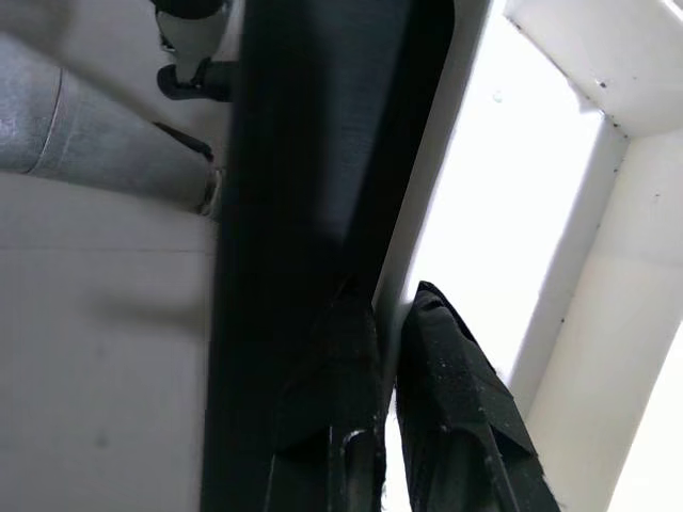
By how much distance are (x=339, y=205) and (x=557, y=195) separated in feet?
0.282

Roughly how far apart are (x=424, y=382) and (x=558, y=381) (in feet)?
0.410

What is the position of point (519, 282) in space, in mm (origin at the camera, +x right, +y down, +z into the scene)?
(64, 11, 158)

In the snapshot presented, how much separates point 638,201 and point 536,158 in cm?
4.5

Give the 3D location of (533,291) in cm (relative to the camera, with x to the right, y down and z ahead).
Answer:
(7.1, 1.5, 16.1)

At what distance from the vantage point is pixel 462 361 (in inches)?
2.79

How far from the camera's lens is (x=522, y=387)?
171 millimetres

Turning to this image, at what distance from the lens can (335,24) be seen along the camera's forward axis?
11.8cm

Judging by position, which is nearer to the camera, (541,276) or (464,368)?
(464,368)

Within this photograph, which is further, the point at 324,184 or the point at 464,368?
the point at 324,184

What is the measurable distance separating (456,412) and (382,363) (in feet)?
0.087

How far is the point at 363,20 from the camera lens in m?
0.119

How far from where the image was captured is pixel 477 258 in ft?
0.487

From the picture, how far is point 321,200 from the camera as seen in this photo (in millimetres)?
124

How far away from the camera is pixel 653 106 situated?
0.146m

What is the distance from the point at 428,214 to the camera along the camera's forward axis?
0.301 feet

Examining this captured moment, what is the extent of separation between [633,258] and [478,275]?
5.9cm

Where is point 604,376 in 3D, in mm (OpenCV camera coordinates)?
(96, 46, 157)

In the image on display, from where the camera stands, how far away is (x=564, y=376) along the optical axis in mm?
167

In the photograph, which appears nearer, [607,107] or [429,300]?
[429,300]

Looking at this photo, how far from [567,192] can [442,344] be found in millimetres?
114
